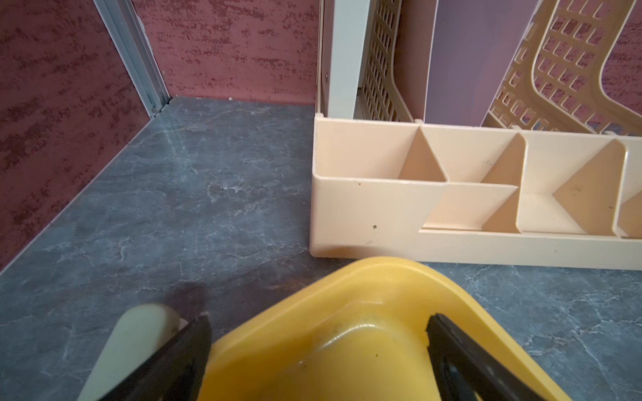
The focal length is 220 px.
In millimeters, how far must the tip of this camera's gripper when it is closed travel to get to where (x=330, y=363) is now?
77

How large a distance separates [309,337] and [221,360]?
0.061 metres

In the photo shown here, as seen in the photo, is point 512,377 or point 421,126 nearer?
point 512,377

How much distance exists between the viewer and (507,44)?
0.160 metres

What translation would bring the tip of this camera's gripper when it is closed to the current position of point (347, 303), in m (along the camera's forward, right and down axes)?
(0.052, 0.019, 0.013)

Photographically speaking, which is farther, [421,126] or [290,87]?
[290,87]

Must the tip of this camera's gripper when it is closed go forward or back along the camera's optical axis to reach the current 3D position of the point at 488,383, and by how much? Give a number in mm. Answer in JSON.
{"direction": "back", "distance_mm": 32}

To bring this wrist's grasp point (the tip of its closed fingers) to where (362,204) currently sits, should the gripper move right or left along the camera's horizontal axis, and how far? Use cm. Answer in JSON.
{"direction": "right", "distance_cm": 2.9}

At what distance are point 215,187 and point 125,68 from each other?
284mm

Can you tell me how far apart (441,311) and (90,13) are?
0.504 metres

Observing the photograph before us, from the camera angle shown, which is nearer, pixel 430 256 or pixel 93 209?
pixel 430 256

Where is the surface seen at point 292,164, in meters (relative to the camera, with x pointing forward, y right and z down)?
(0.286, -0.033, -0.041)

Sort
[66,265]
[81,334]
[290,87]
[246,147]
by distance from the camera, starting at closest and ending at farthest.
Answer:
[81,334]
[66,265]
[246,147]
[290,87]

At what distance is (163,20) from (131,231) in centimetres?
32.1

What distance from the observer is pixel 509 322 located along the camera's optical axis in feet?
0.577

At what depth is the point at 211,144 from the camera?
0.995 feet

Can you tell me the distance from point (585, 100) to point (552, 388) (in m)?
0.333

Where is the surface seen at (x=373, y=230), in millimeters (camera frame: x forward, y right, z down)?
(168, 41, 22)

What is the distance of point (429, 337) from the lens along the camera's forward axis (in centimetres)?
9.6

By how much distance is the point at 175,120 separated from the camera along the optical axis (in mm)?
336

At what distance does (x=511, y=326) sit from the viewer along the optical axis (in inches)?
6.84

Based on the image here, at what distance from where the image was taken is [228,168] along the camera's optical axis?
0.901ft

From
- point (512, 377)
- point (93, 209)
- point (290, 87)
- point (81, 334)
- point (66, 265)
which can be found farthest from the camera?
point (290, 87)

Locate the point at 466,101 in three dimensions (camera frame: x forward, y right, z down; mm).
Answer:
(201, 132, -82)

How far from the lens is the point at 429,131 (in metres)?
0.178

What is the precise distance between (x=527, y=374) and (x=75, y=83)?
492 millimetres

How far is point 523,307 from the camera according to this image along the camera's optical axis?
0.605 feet
